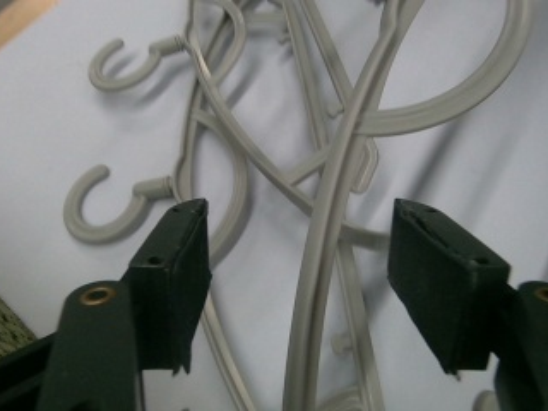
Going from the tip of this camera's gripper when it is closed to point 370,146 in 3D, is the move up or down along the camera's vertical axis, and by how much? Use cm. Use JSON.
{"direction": "up", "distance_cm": 4.7}

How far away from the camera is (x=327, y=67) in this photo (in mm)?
294

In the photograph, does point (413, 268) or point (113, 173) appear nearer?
point (413, 268)

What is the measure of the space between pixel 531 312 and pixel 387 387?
14.8 centimetres

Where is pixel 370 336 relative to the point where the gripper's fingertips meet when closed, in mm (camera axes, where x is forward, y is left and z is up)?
(88, -47, -63)

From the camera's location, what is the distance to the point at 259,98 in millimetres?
288

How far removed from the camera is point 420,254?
8.8 centimetres

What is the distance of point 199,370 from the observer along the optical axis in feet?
0.665

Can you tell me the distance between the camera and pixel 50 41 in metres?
0.351

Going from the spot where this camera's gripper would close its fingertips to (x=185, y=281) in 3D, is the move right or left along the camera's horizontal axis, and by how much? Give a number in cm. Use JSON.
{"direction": "left", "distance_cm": 2.5}

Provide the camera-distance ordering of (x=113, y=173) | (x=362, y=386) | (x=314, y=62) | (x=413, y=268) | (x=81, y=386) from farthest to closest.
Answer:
1. (x=314, y=62)
2. (x=113, y=173)
3. (x=362, y=386)
4. (x=413, y=268)
5. (x=81, y=386)

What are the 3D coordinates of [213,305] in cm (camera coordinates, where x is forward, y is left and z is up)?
(21.6, 3.6, -5.9)

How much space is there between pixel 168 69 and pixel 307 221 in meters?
0.186

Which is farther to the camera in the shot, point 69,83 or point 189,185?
point 69,83

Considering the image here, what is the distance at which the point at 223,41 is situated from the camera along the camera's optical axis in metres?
0.316

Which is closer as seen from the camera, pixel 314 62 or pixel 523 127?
pixel 523 127

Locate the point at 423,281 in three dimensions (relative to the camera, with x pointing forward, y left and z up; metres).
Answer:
(0.087, -0.034, -0.018)

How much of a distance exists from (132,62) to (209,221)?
0.590 ft

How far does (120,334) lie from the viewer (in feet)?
0.191

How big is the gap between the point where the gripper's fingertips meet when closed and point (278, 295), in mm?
113

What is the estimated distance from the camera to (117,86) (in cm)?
28.8

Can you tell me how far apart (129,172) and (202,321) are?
0.127 m

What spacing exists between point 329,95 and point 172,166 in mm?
130

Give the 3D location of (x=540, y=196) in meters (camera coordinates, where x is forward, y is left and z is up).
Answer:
(0.225, -0.158, 0.006)

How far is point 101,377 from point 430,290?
0.068 metres

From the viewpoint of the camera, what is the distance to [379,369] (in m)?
0.194

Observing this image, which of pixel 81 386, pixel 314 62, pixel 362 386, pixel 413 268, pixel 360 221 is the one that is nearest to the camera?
pixel 81 386
